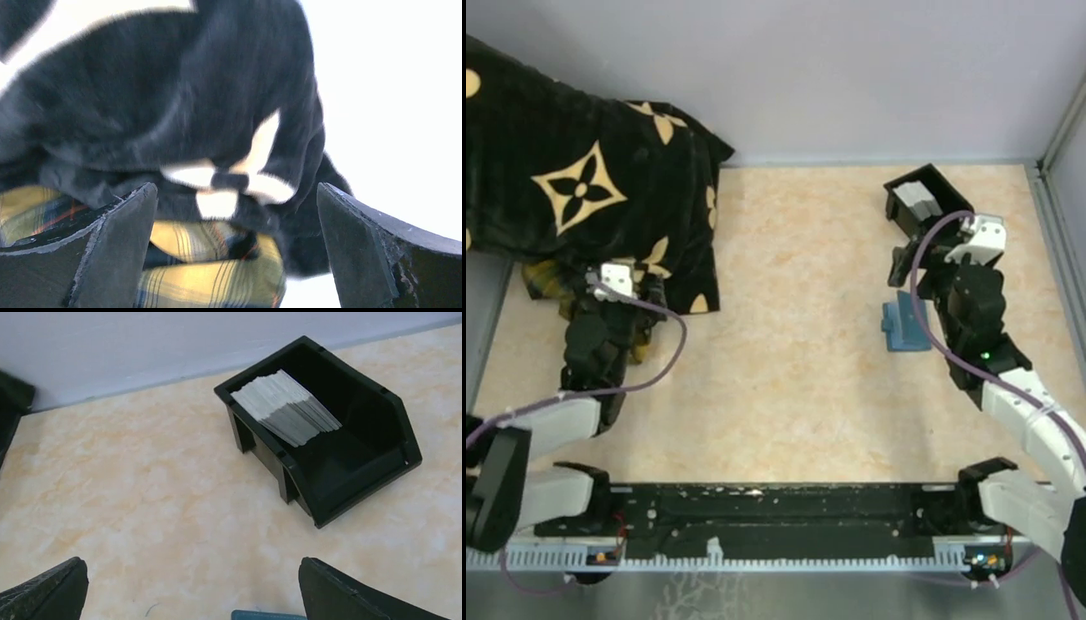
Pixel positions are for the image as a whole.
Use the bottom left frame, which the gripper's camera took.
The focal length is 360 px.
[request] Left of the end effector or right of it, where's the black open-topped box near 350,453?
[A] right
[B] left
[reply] A
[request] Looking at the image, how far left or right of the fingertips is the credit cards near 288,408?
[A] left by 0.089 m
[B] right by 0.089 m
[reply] B
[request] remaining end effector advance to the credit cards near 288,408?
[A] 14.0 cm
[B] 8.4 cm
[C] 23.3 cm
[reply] C
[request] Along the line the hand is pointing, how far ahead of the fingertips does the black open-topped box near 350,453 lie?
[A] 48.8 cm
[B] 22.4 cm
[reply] B
